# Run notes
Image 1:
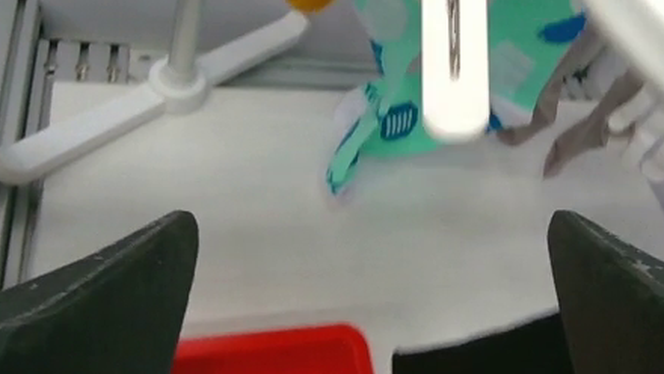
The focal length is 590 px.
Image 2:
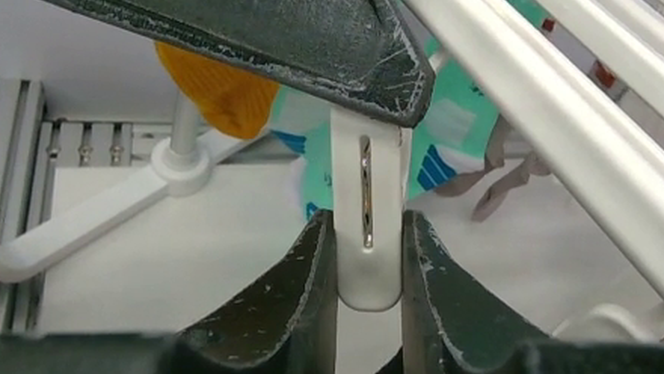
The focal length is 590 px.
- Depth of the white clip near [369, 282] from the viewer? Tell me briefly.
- Looks like 5.0 inches.
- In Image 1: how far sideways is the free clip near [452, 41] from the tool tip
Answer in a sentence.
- That's 0.7 inches to the right.
